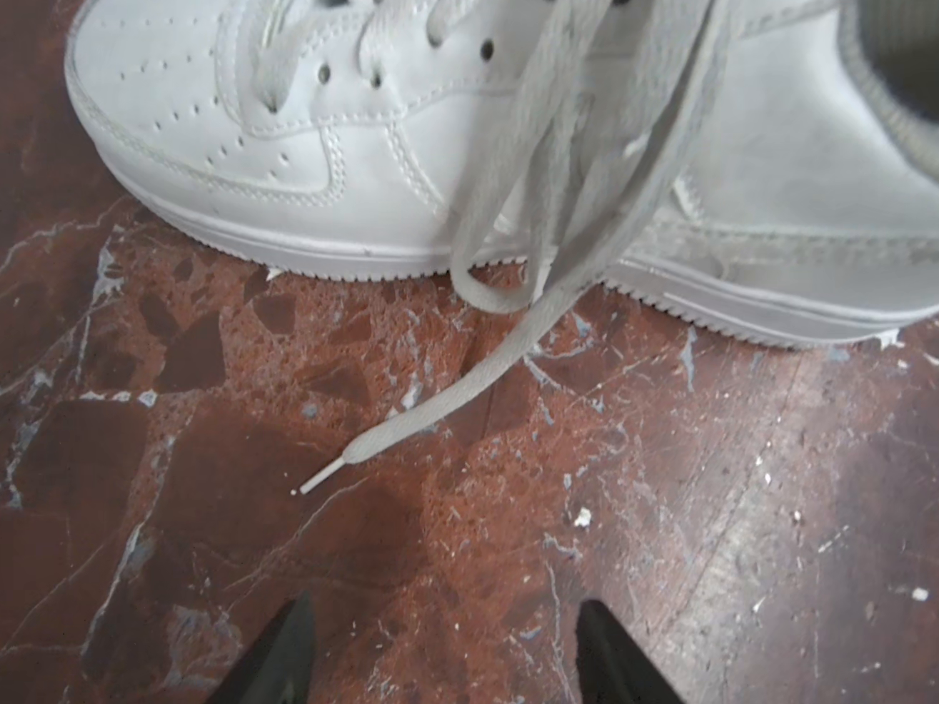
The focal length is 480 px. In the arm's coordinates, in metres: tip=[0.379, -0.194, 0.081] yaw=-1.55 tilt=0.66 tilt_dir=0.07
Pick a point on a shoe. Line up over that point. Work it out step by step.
Shoe: pixel (363, 116)
Spot straight below the gripper: (449, 556)
Offset right in the image ≈ -0.019 m
Offset up in the image ≈ 0.107 m
Image right, in the arm's axes = (cos(yaw), sin(yaw)) = (cos(-1.55), sin(-1.55)) = (0.021, -1.000)
Image up, in the arm's axes = (-sin(yaw), cos(yaw)) = (1.000, 0.021)
Move = offset right * image right + offset up * image up = -0.019 * (0.021, -1.000) + 0.107 * (1.000, 0.021) = (0.107, 0.021) m
Goal = tip + move = (0.379, -0.194) + (0.107, 0.021) = (0.486, -0.173) m
Length of the move = sqrt(0.107^2 + 0.021^2) = 0.109 m
Already lined up (within 0.02 m)? 0.109 >= 0.02, so no
